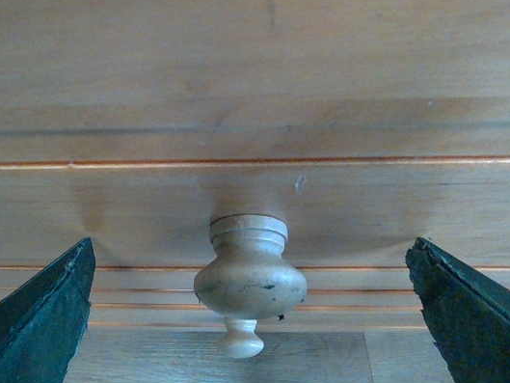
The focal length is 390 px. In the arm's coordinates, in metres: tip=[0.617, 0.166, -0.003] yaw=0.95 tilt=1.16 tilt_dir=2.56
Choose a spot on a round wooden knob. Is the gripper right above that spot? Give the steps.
Round wooden knob: at (250, 277)
Spot straight below the gripper: (244, 247)
Gap right in the picture ≈ 0.001 m
Gap up in the picture ≈ -0.015 m
Picture right, in the arm's axes = (cos(yaw), sin(yaw)) = (cos(0.95), sin(0.95)) = (0.582, 0.813)
Picture up, in the arm's axes = (-sin(yaw), cos(yaw)) = (-0.813, 0.582)
Move = gap right * picture right + gap up * picture up = 0.001 * (0.582, 0.813) + (-0.015) * (-0.813, 0.582) = (0.013, -0.008) m
Target = tip + move = (0.617, 0.166) + (0.013, -0.008) = (0.630, 0.158) m
Length of the move = sqrt(0.013^2 + (-0.008)^2) = 0.015 m
Lined up (within 0.02 m)? 0.015 < 0.02, so yes
